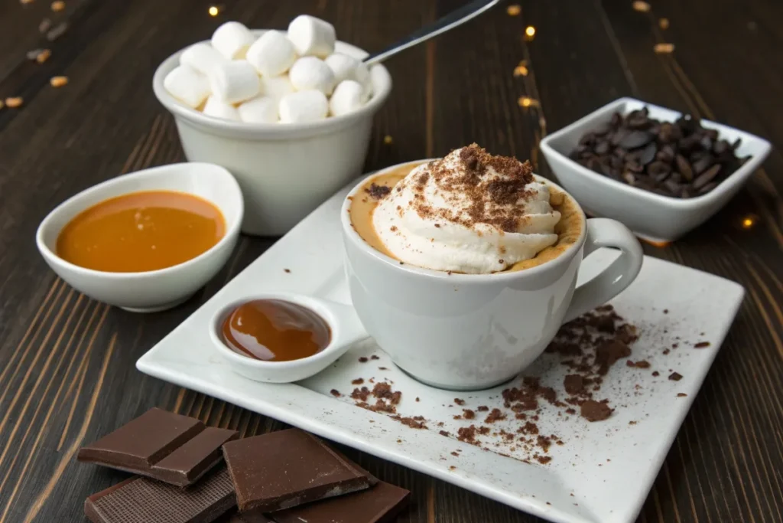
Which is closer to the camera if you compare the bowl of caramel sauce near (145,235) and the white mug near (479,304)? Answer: The white mug
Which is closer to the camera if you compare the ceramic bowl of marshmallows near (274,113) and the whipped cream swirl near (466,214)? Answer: The whipped cream swirl
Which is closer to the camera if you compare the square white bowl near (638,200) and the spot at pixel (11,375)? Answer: The spot at pixel (11,375)
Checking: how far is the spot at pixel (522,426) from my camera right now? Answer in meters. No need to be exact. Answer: 0.45 meters
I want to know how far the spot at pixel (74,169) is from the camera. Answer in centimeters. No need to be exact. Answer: 62 centimeters
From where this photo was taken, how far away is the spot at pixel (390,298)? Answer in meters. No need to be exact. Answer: 0.44 meters
